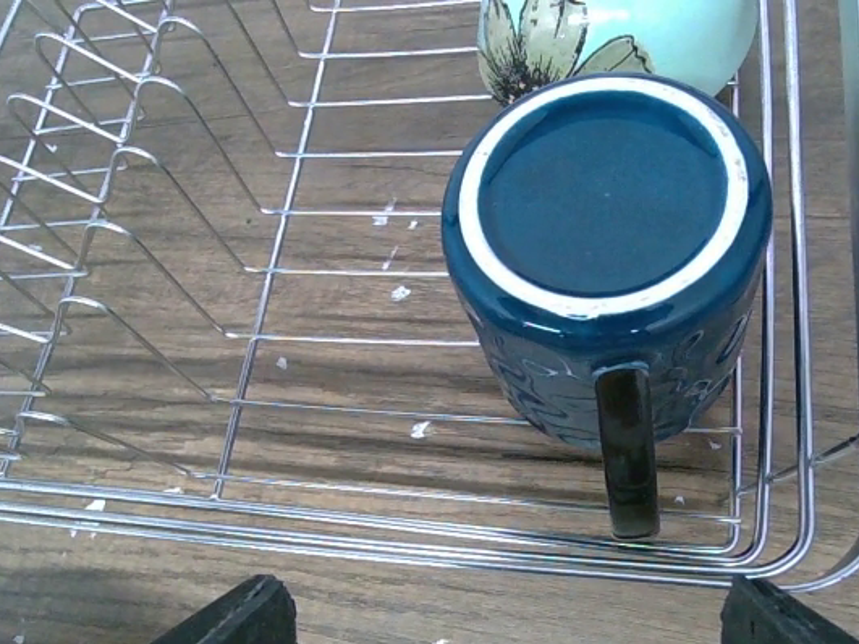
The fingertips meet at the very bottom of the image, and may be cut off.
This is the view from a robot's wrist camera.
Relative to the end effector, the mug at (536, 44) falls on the right.
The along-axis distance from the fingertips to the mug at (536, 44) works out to 20.1 cm.
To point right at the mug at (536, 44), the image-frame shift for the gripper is up.
